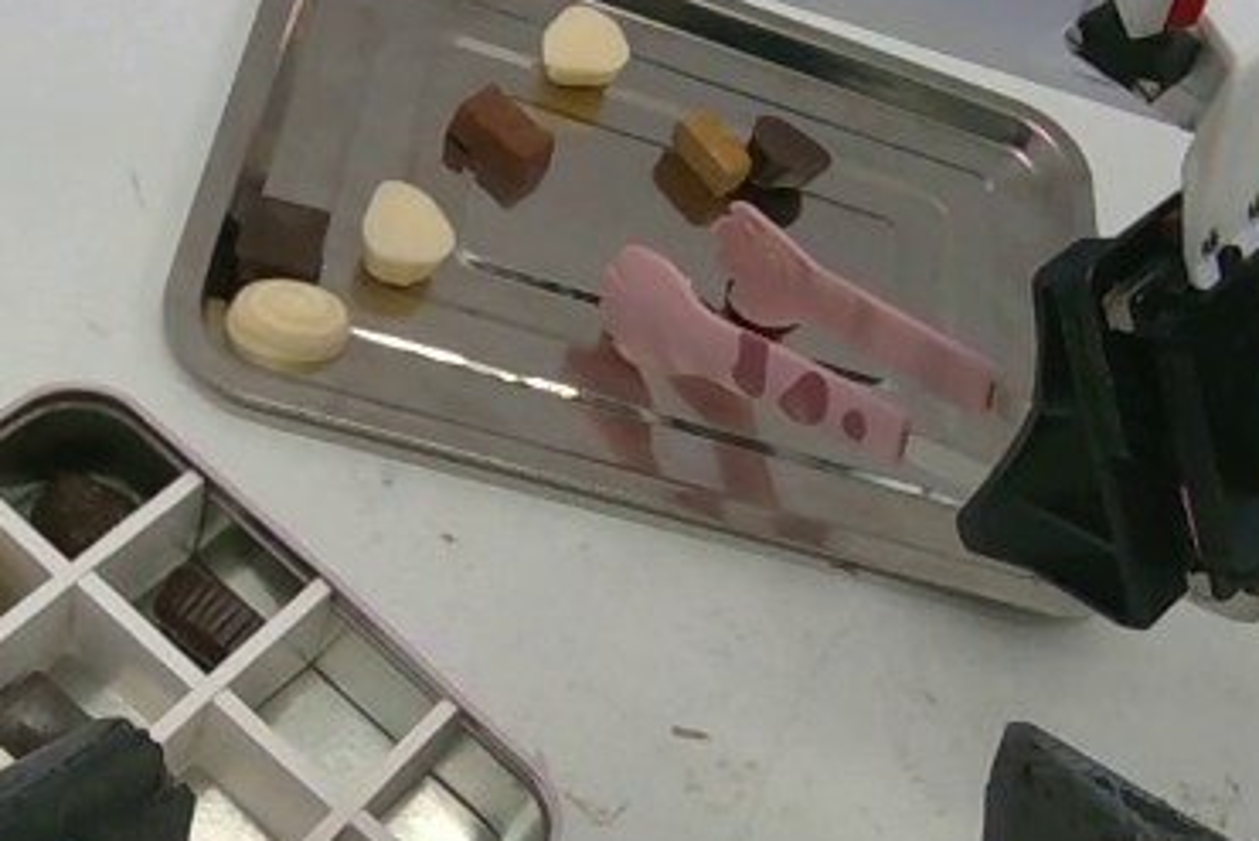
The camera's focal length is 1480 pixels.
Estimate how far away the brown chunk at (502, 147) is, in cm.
53.0
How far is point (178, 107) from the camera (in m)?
0.51
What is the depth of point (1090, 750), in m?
0.51
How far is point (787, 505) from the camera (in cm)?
51.3
